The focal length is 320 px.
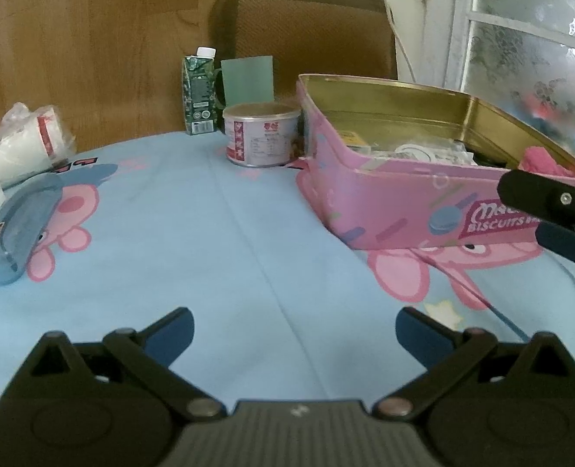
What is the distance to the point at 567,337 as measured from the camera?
0.150m

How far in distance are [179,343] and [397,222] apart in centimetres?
15.7

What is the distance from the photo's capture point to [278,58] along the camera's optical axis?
48.0cm

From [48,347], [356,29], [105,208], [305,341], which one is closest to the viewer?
[48,347]

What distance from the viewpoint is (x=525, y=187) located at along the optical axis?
105 millimetres

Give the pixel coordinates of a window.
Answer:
(551, 23)

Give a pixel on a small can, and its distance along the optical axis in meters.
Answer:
(260, 135), 0.307 meters

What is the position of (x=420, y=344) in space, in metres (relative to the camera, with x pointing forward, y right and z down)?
(0.107, 0.049, 0.041)

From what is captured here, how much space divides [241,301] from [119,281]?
85 millimetres

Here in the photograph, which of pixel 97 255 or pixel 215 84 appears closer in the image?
pixel 97 255

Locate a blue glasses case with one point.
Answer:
(14, 232)

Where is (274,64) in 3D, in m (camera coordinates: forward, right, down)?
(0.484, -0.024, -0.278)

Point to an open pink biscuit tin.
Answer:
(399, 202)

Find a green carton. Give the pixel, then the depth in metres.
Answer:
(200,92), 0.420 metres

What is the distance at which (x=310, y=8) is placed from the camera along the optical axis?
1.463ft

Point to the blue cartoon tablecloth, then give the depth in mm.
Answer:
(214, 241), 226 mm

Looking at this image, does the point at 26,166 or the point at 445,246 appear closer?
the point at 445,246

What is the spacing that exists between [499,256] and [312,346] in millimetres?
171

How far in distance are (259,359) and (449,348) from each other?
9.3 cm

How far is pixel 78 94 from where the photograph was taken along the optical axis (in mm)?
393

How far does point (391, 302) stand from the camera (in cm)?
17.8

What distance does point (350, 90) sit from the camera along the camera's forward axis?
0.436 m

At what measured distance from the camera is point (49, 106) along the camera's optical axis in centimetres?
32.6
